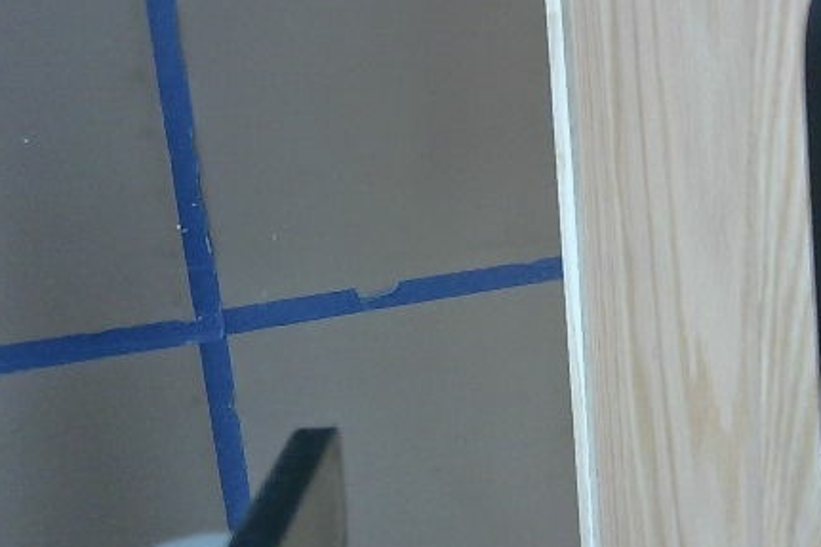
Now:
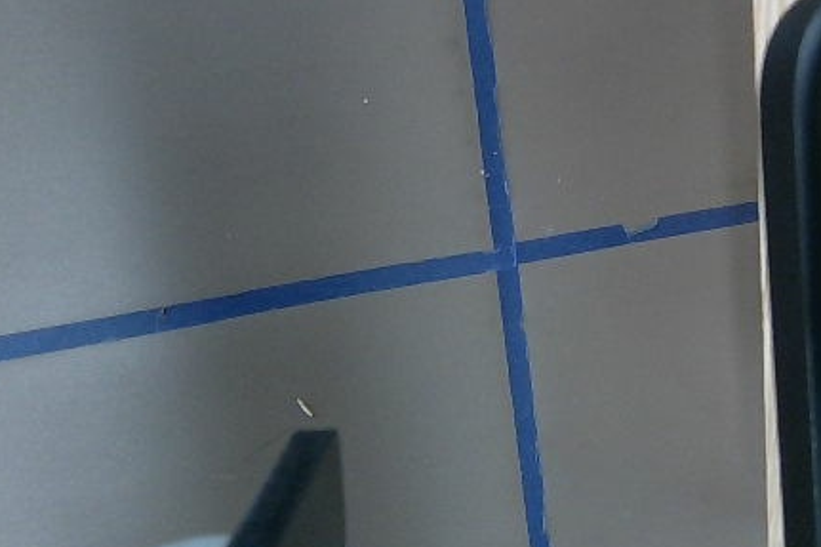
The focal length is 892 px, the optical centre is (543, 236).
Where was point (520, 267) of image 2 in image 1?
[230, 339]
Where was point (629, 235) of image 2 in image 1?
[364, 301]
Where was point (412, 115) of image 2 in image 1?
[86, 158]
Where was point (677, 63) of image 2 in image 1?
[414, 108]
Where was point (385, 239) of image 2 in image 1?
[53, 305]
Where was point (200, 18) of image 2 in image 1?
out of view
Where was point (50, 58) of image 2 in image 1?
out of view
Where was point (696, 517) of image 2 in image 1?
out of view
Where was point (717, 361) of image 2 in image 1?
[474, 446]
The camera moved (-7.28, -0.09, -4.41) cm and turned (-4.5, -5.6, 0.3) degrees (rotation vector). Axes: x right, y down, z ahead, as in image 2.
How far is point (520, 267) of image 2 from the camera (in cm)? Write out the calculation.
In image 1: (230, 339)
Lens distortion: small
With the camera's turn undone = (230, 339) rotated by (4.5, 5.6, -0.3) degrees = (327, 268)
Parallax in x = 327 - 520 = -193 px
Pixels from centre = 327 - 543 = -216 px
Depth = (focal length · move right - pixels from centre · move ahead) / parallax = (892 · (-7.28) - (-216) · (-4.41)) / (-193) = (-6493.76 - 952.56) / (-193) = -7446.32 / (-193) = 38.6 cm
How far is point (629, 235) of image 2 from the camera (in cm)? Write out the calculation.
In image 1: (364, 301)
Lens distortion: small
With the camera's turn undone = (364, 301) rotated by (4.5, 5.6, -0.3) degrees = (454, 231)
Parallax in x = 454 - 629 = -175 px
Pixels from centre = 454 - 543 = -89 px
Depth = (focal length · move right - pixels from centre · move ahead) / parallax = (892 · (-7.28) - (-89) · (-4.41)) / (-175) = (-6493.76 - 392.49) / (-175) = -6886.25 / (-175) = 39.4 cm
